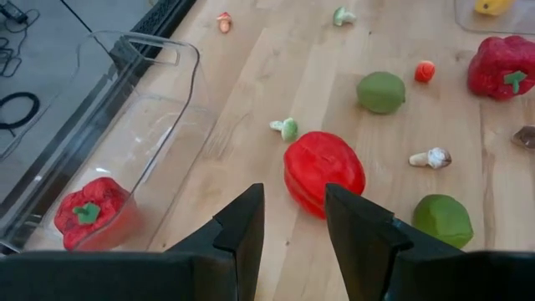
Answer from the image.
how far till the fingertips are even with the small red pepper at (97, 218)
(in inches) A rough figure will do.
5
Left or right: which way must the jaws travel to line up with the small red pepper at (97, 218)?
left
